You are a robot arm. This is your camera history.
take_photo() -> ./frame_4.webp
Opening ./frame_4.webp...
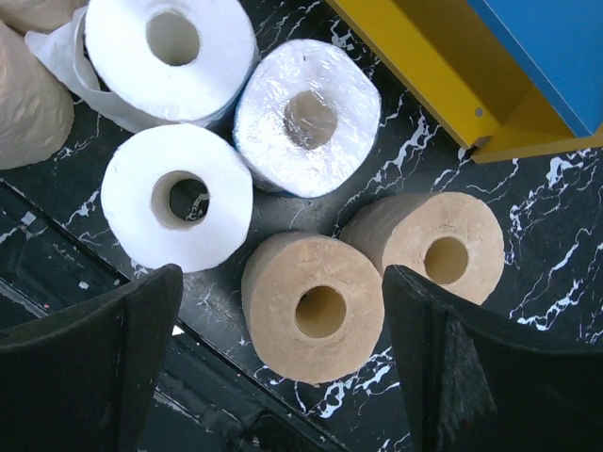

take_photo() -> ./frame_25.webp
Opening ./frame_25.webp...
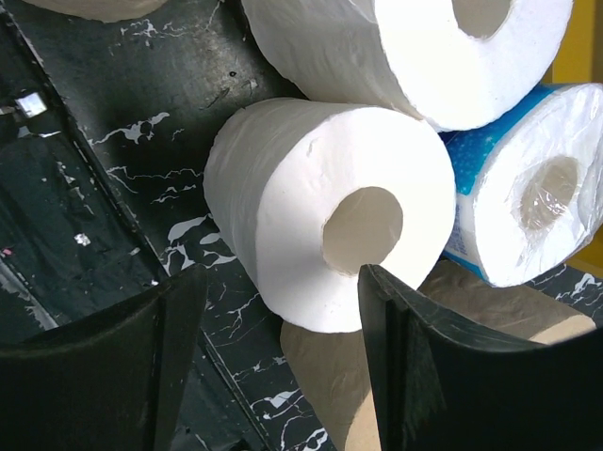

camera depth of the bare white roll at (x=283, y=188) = 0.141 m.
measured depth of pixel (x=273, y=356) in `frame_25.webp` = 0.297 m.
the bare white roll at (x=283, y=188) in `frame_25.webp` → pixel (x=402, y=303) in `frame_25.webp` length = 0.064 m.
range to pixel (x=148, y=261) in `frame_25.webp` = 0.233 m.
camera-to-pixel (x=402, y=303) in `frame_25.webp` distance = 0.099 m.
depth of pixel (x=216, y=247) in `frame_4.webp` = 0.267 m.
